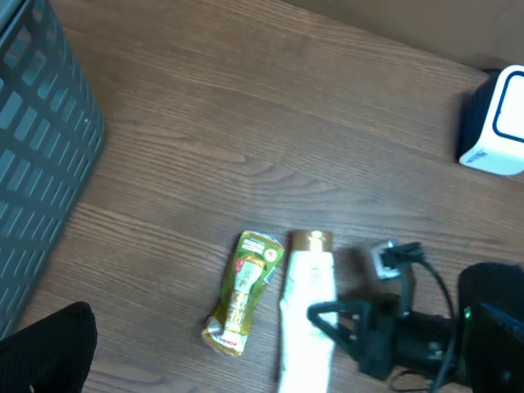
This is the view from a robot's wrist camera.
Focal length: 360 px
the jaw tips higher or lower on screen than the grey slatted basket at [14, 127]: Lower.
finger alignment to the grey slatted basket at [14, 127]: Left 7 inches and up 0 inches.
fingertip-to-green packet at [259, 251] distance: 12 inches.
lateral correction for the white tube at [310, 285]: Right.
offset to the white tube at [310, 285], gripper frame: Right 2 inches, down 8 inches and forward 10 inches.
